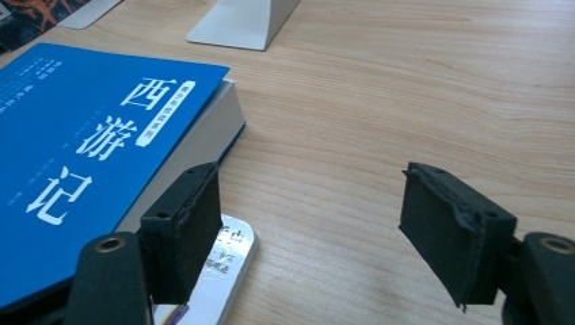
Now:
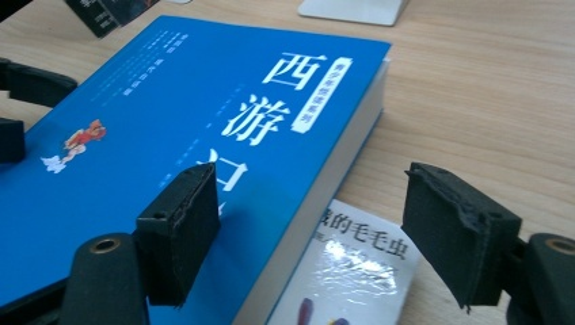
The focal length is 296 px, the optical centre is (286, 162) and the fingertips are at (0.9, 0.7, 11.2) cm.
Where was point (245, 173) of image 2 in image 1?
[89, 185]
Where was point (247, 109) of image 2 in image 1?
[102, 128]
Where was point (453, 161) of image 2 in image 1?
[296, 163]
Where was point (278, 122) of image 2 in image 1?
[126, 139]
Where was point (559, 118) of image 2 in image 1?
[375, 122]
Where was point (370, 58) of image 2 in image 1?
[210, 81]
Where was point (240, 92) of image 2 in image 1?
[100, 114]
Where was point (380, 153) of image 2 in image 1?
[239, 161]
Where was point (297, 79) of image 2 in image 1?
[149, 100]
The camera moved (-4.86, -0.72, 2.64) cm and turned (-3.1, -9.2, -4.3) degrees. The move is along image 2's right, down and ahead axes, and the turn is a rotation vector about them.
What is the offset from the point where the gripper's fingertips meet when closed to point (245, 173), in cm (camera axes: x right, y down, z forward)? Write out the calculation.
Same point in image 1: (89, 185)
Lens distortion: small
Corrected for the turn = (89, 185) rotated by (3.1, 9.2, 4.3) degrees = (151, 156)
Parallax in x = 151 - 245 = -94 px
Pixels from centre = 151 - 286 = -135 px
Depth = (focal length * move right - pixels from centre * move ahead) / parallax = (296 * (-4.86) - (-135) * 2.64) / (-94) = (-1438.56 - (-356.4)) / (-94) = -1082.16 / (-94) = 11.5 cm
Right of the camera = (x - centre x) * depth / focal length = (245 - 286) * 11.5 / 296 = -1.6 cm
Down from the camera = (y - centre y) * depth / focal length = (173 - 162) * 11.5 / 296 = 0.4 cm
From the fingertips = (right, down, depth) - fingertips = (-1.6, 0.4, 11.5) - (0.9, 0.7, 11.2) = (-2.5, -0.3, 0.3) cm
Would closing now pinch that exact spot? maybe
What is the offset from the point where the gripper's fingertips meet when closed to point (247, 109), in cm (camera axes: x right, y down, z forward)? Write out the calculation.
Same point in image 1: (102, 128)
Lens distortion: small
Corrected for the turn = (102, 128) rotated by (3.1, 9.2, 4.3) degrees = (164, 104)
Parallax in x = 164 - 247 = -83 px
Pixels from centre = 164 - 286 = -122 px
Depth = (focal length * move right - pixels from centre * move ahead) / parallax = (296 * (-4.86) - (-122) * 2.64) / (-83) = (-1438.56 - (-322.08)) / (-83) = -1116.48 / (-83) = 13.5 cm
Right of the camera = (x - centre x) * depth / focal length = (247 - 286) * 13.5 / 296 = -1.8 cm
Down from the camera = (y - centre y) * depth / focal length = (109 - 162) * 13.5 / 296 = -2.4 cm
From the fingertips = (right, down, depth) - fingertips = (-1.8, -2.4, 13.5) - (0.9, 0.7, 11.2) = (-2.7, -3.1, 2.3) cm
Would closing now pinch that exact spot? no
